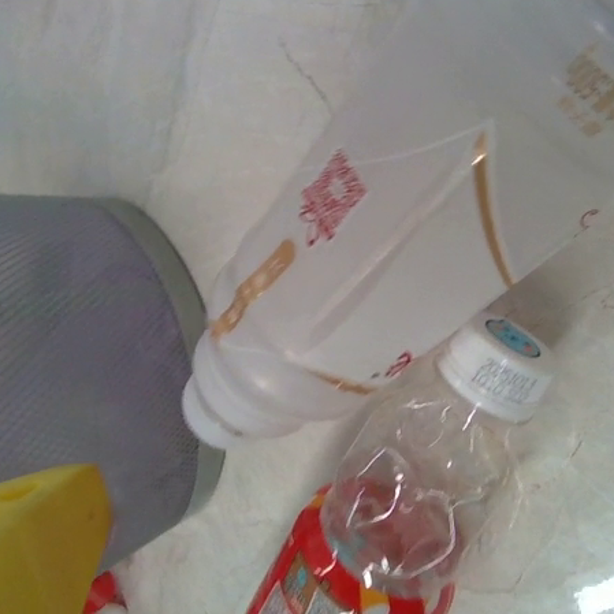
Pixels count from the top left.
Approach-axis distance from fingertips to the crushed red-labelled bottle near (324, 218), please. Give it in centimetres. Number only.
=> 5.8
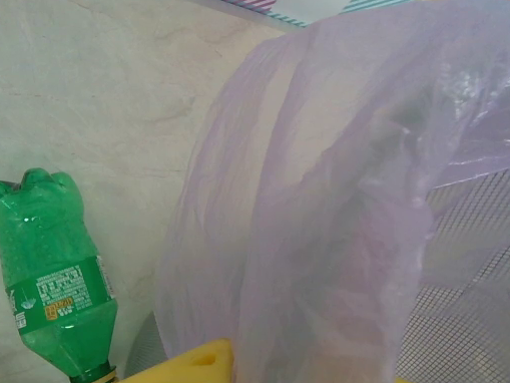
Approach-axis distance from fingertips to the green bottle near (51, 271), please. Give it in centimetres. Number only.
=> 13.6
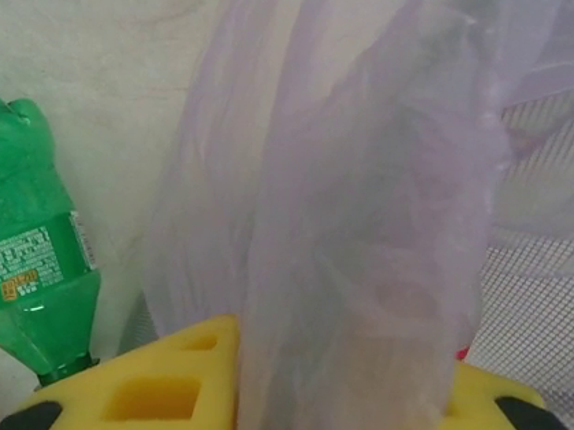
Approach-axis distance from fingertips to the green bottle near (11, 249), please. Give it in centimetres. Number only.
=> 13.1
